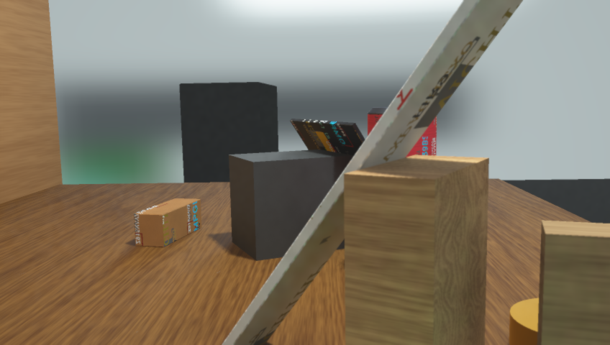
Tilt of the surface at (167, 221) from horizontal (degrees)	90
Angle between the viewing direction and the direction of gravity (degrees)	82
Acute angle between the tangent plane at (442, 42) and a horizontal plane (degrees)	89
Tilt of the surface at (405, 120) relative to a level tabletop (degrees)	53
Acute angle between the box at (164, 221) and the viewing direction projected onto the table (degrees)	15
